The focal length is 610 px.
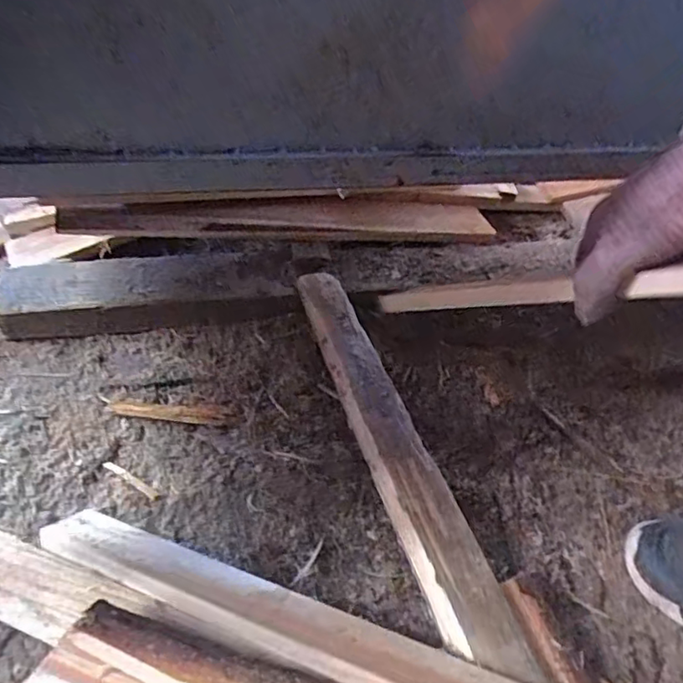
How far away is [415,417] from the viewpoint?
2.081 ft

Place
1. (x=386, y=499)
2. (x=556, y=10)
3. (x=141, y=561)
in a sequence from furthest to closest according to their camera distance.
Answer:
(x=556, y=10)
(x=386, y=499)
(x=141, y=561)

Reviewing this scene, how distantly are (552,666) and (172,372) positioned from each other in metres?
0.420

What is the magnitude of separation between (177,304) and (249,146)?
0.175 meters

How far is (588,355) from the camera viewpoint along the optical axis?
0.709 meters

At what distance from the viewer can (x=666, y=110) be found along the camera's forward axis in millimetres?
680

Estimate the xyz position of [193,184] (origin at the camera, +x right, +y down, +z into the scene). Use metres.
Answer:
(-0.142, -0.150, 0.586)

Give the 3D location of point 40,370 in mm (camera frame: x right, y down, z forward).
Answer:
(-297, 29, 603)

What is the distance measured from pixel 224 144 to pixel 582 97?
0.384 metres

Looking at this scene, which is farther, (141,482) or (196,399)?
(196,399)

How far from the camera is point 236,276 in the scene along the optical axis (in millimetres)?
647

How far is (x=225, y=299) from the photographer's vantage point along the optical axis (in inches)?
25.27

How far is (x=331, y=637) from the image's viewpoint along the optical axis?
16.27 inches

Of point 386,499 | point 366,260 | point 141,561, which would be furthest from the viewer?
point 366,260

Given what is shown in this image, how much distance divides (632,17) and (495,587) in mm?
557

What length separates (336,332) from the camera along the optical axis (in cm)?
60.3

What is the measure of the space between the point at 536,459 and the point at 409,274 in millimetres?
243

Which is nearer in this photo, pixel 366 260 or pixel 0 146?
pixel 0 146

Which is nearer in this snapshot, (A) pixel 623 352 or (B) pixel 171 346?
(B) pixel 171 346

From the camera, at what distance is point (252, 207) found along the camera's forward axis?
651mm

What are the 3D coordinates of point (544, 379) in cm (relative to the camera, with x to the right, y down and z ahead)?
(22.4, 4.2, 67.3)

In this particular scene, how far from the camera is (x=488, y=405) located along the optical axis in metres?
0.646

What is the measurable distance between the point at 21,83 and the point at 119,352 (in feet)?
0.866
